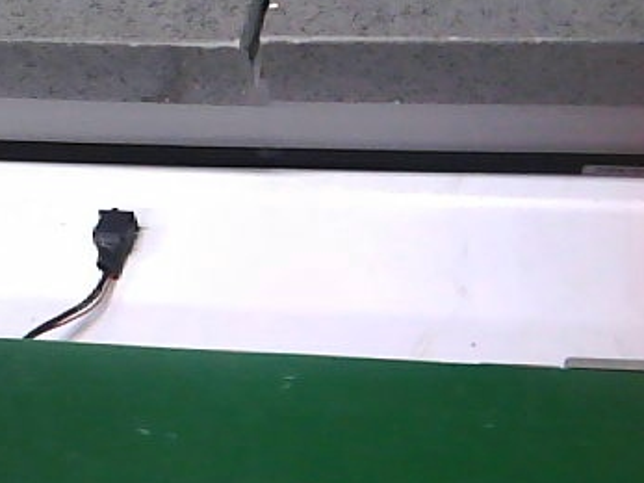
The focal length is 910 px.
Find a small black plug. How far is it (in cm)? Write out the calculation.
Position in the image: (117, 229)
Opposite edges: (100, 270), (124, 211)
Apparent size = sqrt((124 - 100)**2 + (270 - 211)**2) = 64 px
True size ~ 3.7 cm
Depth = focal length * true size / apparent size = 910 * 3.7 / 64 = 52.6 cm
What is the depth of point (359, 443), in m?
0.347
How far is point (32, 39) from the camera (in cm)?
47.9
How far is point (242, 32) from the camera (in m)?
0.464
